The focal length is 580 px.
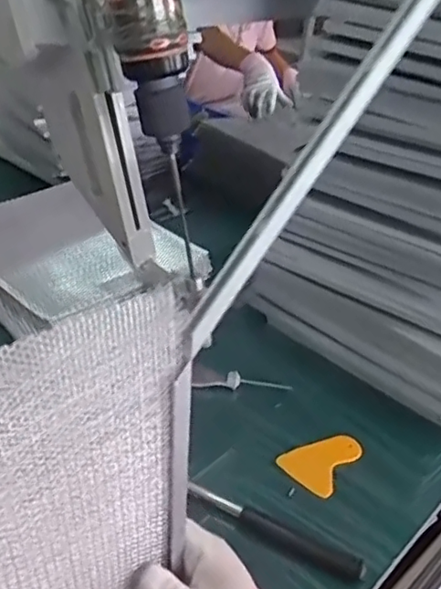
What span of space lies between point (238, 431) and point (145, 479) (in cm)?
68.3

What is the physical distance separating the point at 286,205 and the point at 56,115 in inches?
6.34

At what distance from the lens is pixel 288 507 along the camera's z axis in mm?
992

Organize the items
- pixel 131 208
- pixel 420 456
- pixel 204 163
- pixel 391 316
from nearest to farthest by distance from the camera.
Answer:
pixel 131 208
pixel 391 316
pixel 420 456
pixel 204 163

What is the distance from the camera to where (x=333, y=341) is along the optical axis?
80.5 centimetres

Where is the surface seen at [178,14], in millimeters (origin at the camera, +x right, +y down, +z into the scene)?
(-20, -136, 286)

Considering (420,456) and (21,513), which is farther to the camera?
(420,456)

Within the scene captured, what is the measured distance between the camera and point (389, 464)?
81.5cm

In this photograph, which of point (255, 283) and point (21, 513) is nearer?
point (21, 513)

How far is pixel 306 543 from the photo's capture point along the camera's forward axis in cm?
58.5

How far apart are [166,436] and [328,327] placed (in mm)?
500

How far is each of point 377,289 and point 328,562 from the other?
1.041 feet

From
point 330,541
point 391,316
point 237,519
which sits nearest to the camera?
point 237,519

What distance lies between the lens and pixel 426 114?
0.607 m

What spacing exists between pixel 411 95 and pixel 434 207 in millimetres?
124

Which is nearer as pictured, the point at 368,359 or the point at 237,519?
the point at 237,519

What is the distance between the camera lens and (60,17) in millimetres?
316

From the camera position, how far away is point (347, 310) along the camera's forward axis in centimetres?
75.5

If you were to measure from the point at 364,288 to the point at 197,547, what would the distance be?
0.419 m

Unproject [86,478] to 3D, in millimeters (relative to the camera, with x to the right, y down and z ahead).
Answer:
(-76, 104, 329)

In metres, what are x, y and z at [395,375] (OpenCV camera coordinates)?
(0.226, 0.105, 0.753)

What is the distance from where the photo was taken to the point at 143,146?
1205mm

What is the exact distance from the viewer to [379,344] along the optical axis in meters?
0.746
